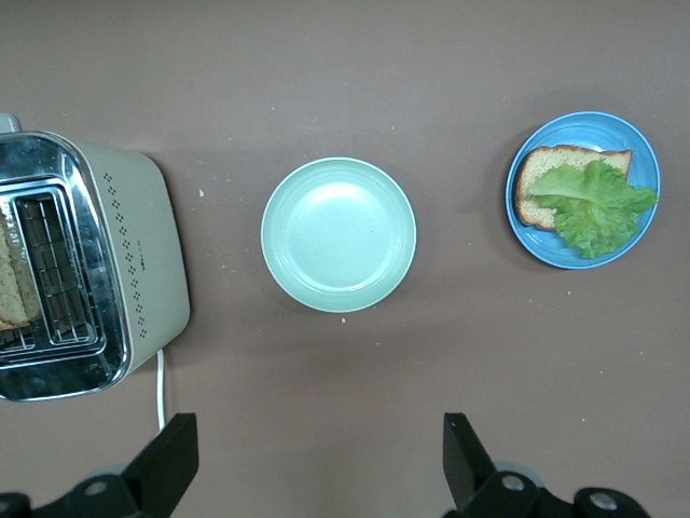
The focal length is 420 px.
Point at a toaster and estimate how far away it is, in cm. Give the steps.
Position in the image: (90, 231)
Endpoints: (94, 144), (94, 392)
Size in the image = 392 - 144 = 248 px
Physical size ~ 24.0 cm
Depth = focal length * physical size / size in the image = 420 * 24.0 / 248 = 40.6 cm
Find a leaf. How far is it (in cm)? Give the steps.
Position in the image: (597, 205)
Endpoints: (566, 164), (628, 238)
Size in the image = sqrt((628 - 566)**2 + (238 - 164)**2) = 97 px
Physical size ~ 12.4 cm
Depth = focal length * physical size / size in the image = 420 * 12.4 / 97 = 53.7 cm
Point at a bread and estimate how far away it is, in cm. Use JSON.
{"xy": [542, 159], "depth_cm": 52.4}
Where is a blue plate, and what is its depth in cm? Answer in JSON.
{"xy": [595, 130], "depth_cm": 53.4}
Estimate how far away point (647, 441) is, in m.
0.609
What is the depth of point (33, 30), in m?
0.515
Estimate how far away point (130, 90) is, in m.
0.527
